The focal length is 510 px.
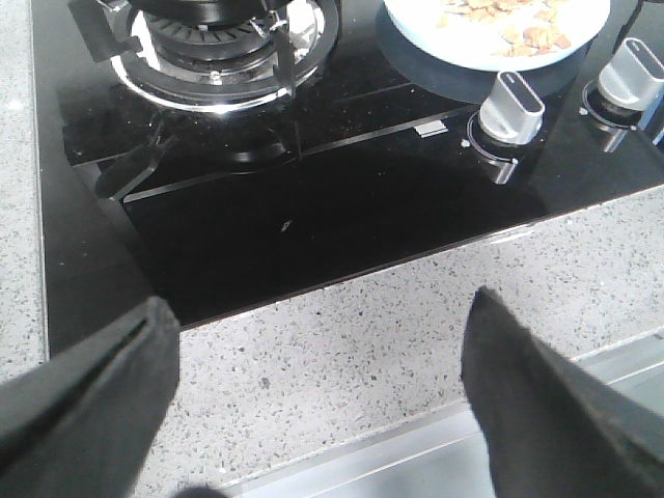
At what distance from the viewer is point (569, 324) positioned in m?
0.293

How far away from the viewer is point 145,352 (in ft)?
0.302

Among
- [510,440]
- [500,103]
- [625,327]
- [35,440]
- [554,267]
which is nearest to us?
[35,440]

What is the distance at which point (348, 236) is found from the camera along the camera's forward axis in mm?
319

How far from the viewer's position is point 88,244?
1.039 ft

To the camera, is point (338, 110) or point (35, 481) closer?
point (35, 481)

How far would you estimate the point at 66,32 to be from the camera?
0.424m

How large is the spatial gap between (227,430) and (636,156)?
315 mm

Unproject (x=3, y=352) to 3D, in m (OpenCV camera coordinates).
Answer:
(-0.183, 0.070, 0.284)

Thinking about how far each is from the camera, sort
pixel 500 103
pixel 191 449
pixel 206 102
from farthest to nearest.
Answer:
pixel 206 102 > pixel 500 103 > pixel 191 449

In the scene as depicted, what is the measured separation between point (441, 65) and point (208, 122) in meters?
0.185

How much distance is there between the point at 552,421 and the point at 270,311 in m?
0.227

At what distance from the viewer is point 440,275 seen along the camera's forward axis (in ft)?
1.013

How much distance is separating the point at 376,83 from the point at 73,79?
23.3 cm

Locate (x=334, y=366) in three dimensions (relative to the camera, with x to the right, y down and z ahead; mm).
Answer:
(1, 77, 280)

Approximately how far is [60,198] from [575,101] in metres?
0.367

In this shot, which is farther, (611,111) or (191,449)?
(611,111)

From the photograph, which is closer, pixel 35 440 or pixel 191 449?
pixel 35 440

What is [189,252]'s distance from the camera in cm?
31.3

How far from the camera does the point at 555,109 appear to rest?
1.227ft

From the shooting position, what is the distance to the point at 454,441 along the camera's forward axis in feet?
0.851

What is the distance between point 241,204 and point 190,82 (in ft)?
0.356

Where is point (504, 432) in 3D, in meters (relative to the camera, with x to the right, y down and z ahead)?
(0.032, 0.038, 0.095)
